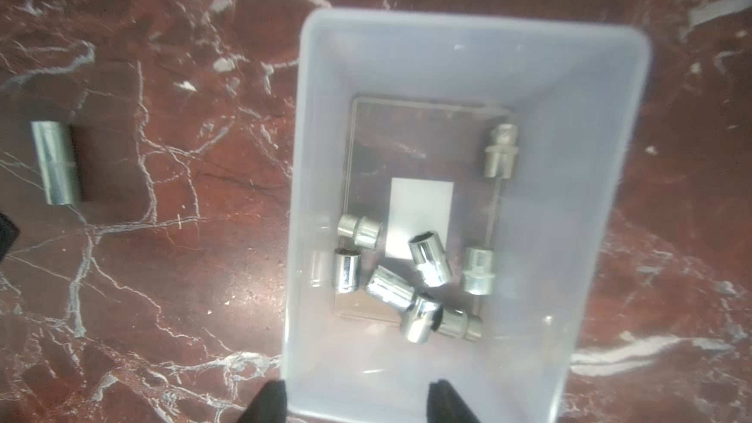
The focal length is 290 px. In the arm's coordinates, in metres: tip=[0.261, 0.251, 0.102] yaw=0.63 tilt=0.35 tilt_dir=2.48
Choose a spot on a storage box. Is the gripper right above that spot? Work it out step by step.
Storage box: at (593, 241)
Spot straight below the gripper: (370, 296)
Offset right in the picture ≈ 0.079 m
Offset up in the picture ≈ 0.046 m
Picture right, in the arm's axes = (cos(yaw), sin(yaw)) = (cos(0.63), sin(0.63)) = (0.808, 0.589)
Picture up, in the arm's axes = (-sin(yaw), cos(yaw)) = (-0.589, 0.808)
Move = offset right × picture right + offset up × picture up = 0.079 × (0.808, 0.589) + 0.046 × (-0.589, 0.808) = (0.037, 0.084) m
Goal = tip + move = (0.261, 0.251) + (0.037, 0.084) = (0.298, 0.335) m
Length of the move = √(0.037² + 0.084²) = 0.092 m
Lined up (within 0.02 m)? 0.092 ≥ 0.02, so no
